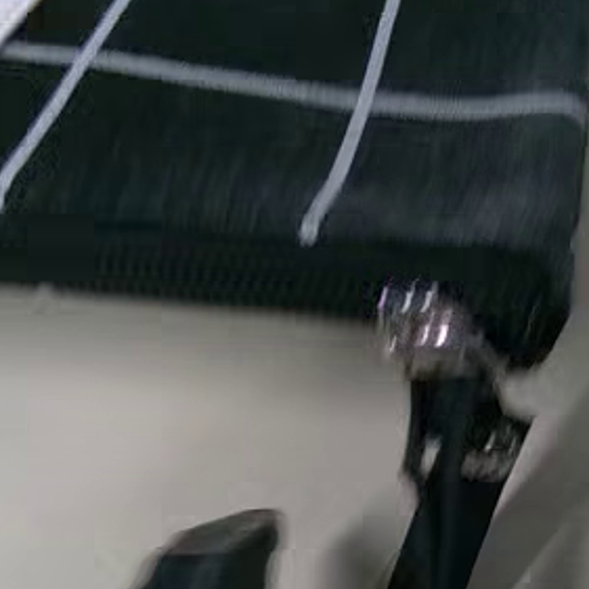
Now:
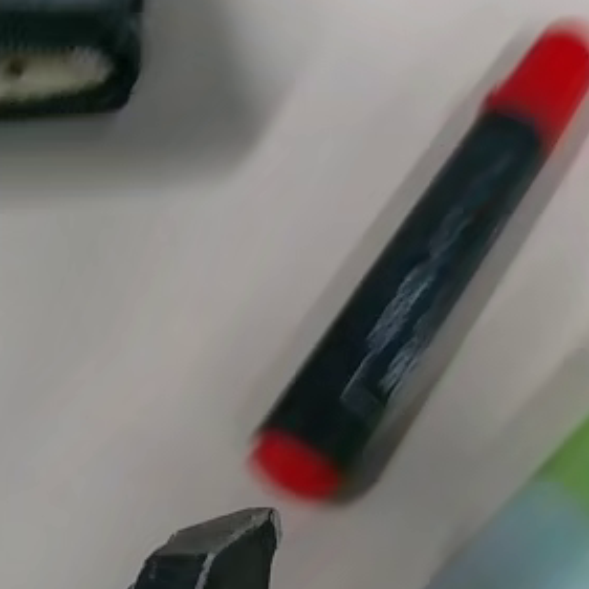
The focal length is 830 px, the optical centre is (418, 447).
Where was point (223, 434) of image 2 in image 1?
out of view
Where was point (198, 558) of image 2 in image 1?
on the gripper
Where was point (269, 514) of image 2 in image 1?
on the gripper
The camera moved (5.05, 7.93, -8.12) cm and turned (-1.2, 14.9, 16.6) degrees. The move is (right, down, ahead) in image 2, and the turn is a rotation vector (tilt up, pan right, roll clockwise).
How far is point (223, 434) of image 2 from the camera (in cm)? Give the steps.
Same point in image 1: out of view, so can't triangulate
Estimated depth ~ 15.9 cm
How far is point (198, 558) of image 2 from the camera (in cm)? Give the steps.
Same point in image 1: it moves with the camera, so can't triangulate
Estimated depth ~ 7.6 cm
